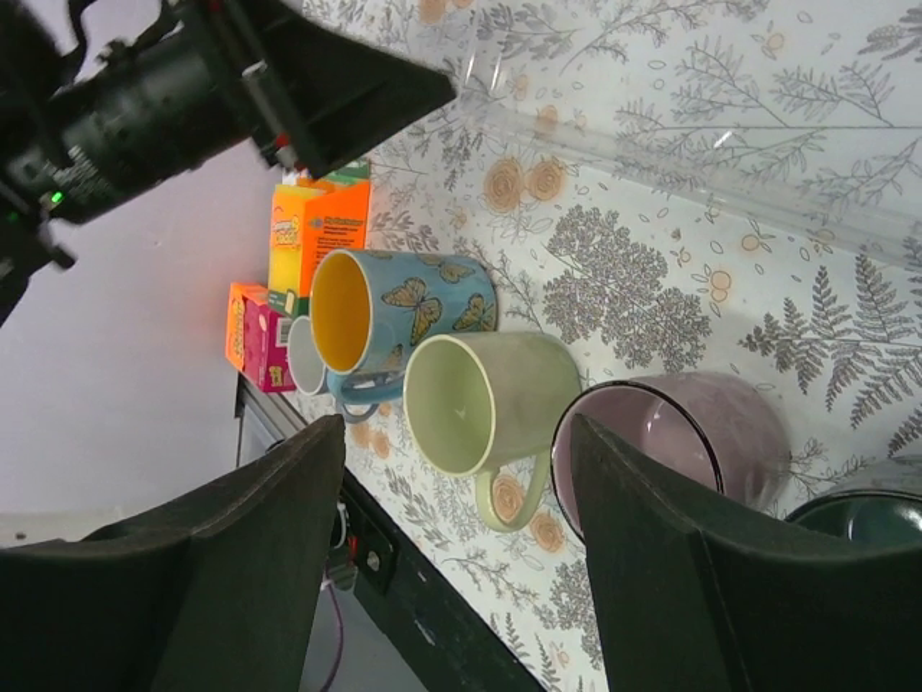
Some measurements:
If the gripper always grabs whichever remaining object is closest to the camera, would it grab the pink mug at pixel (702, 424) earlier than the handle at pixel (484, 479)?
yes
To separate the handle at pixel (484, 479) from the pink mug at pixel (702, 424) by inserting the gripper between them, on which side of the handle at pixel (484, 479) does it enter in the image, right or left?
right
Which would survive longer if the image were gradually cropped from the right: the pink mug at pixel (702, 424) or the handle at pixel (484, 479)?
the handle
